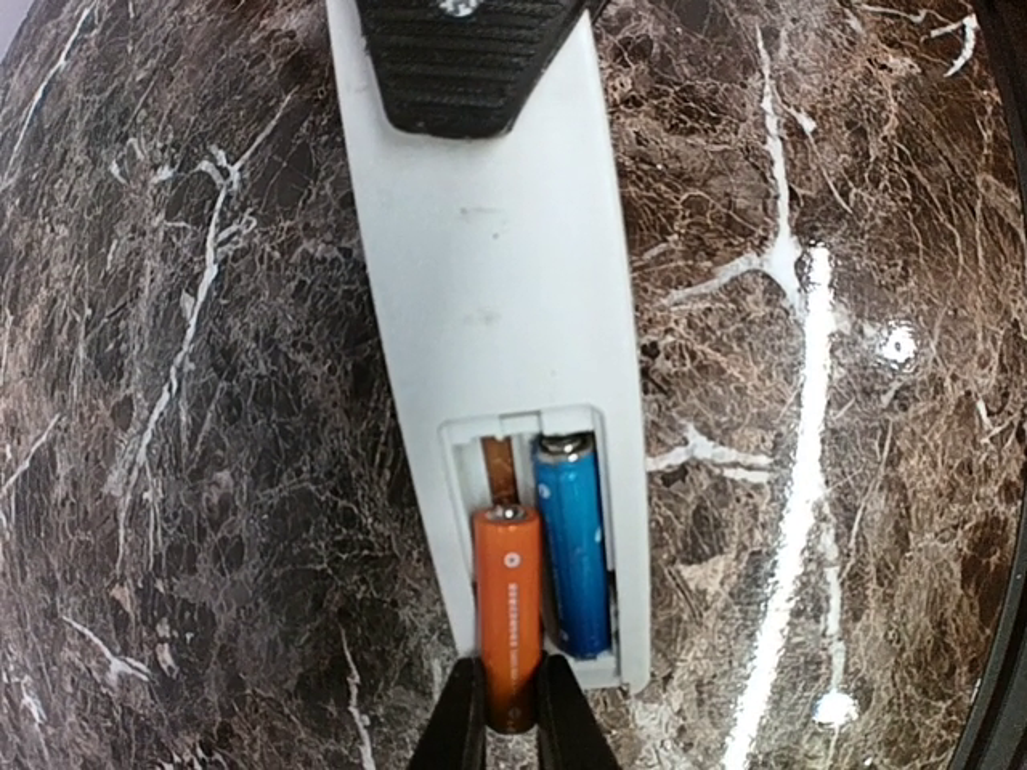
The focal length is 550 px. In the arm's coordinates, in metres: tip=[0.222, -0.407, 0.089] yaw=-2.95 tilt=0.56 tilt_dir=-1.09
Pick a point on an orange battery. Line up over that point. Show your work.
Orange battery: at (507, 530)
Spot straight below the gripper: (513, 679)
Error right in the picture ≈ 0.002 m
Error up in the picture ≈ 0.031 m
Picture right, in the arm's axes = (cos(yaw), sin(yaw)) = (cos(-2.95), sin(-2.95)) = (-0.982, -0.190)
Picture up, in the arm's axes = (-sin(yaw), cos(yaw)) = (0.190, -0.982)
Move = error right · picture right + error up · picture up = 0.002 · (-0.982, -0.190) + 0.031 · (0.190, -0.982) = (0.004, -0.031) m
Target = tip + move = (0.222, -0.407) + (0.004, -0.031) = (0.226, -0.438) m
Length of the move = √(0.004² + (-0.031)²) = 0.031 m
Already lined up (within 0.02 m)? 0.031 ≥ 0.02, so no
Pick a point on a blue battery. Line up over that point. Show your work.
Blue battery: at (565, 457)
Spot straight below the gripper: (513, 679)
Error right in the picture ≈ 0.011 m
Error up in the picture ≈ 0.042 m
Picture right, in the arm's axes = (cos(yaw), sin(yaw)) = (cos(-2.95), sin(-2.95)) = (-0.982, -0.190)
Picture up, in the arm's axes = (-sin(yaw), cos(yaw)) = (0.190, -0.982)
Move = error right · picture right + error up · picture up = 0.011 · (-0.982, -0.190) + 0.042 · (0.190, -0.982) = (-0.003, -0.043) m
Target = tip + move = (0.222, -0.407) + (-0.003, -0.043) = (0.219, -0.450) m
Length of the move = √((-0.003)² + (-0.043)²) = 0.043 m
Already lined up (within 0.02 m)? 0.043 ≥ 0.02, so no
